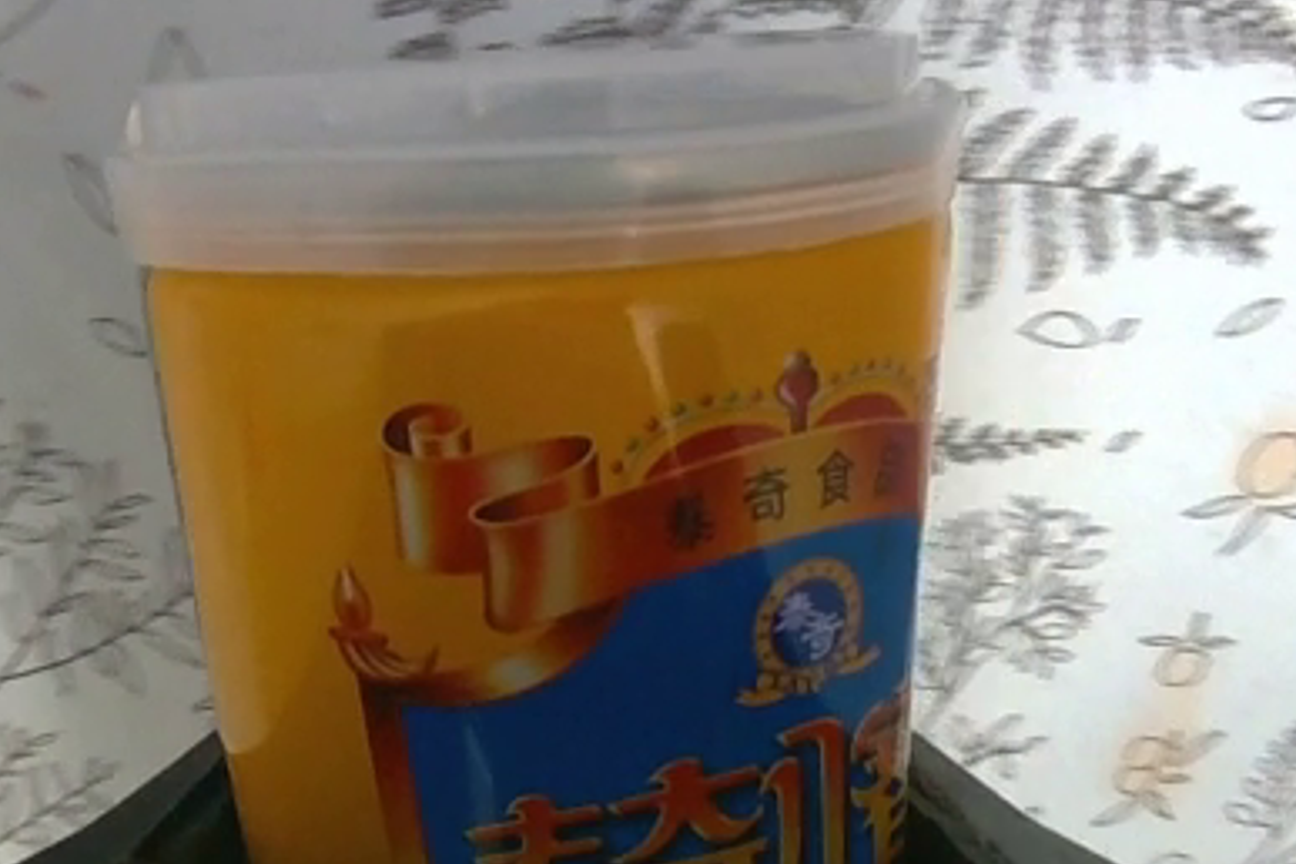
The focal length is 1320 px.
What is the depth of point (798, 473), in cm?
8.3
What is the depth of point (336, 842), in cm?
9.5
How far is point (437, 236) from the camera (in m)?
0.076
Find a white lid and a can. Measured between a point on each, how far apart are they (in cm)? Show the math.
White lid: pixel (507, 159), depth ≈ 7.5 cm
Can: pixel (550, 343), depth ≈ 7.6 cm
Offset in the image plane ≈ 1.1 cm
Depth offset = 7.6 - 7.5 = 0.1 cm
Distance = √(offset in the image plane² + depth offset²) = √(1.1² + 0.1²) = 1.1 cm
